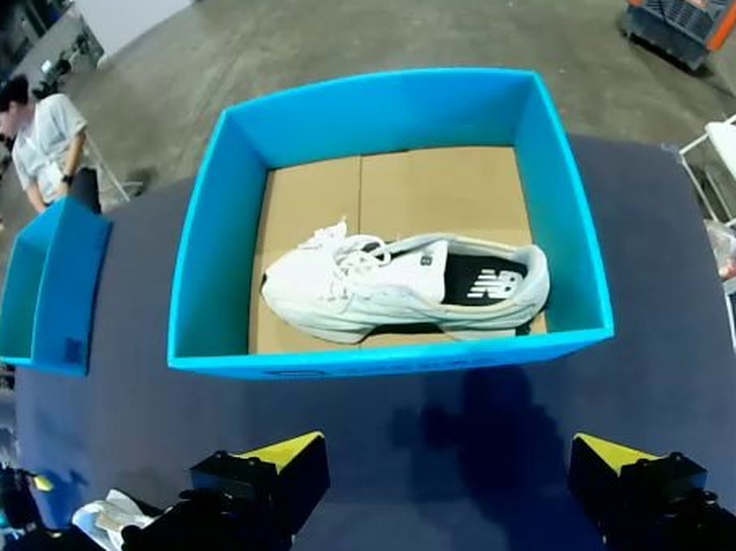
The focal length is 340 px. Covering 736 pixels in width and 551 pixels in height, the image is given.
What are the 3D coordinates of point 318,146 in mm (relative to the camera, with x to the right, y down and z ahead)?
(-74, -175, 442)

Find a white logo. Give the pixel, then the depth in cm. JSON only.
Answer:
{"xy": [480, 287], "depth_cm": 32.1}

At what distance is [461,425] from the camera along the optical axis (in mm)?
325

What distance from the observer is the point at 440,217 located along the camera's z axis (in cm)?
40.8

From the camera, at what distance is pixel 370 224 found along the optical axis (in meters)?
0.422

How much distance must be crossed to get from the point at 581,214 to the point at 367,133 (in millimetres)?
287

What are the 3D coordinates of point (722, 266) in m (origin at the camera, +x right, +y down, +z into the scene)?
(1.371, -0.095, 0.803)

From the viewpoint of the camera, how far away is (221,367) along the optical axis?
0.841 ft

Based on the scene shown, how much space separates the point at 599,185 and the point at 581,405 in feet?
1.005

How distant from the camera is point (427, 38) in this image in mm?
1766

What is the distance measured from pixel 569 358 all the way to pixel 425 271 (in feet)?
0.674

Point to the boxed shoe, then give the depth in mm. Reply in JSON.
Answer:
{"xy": [365, 282], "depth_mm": 290}

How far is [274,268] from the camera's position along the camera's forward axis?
0.357 m

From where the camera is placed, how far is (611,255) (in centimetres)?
35.3

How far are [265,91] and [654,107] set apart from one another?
92.33 inches

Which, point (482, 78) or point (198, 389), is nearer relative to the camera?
point (482, 78)

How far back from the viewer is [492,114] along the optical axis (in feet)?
1.221

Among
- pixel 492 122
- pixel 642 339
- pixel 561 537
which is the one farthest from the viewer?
pixel 492 122

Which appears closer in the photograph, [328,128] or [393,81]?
[393,81]
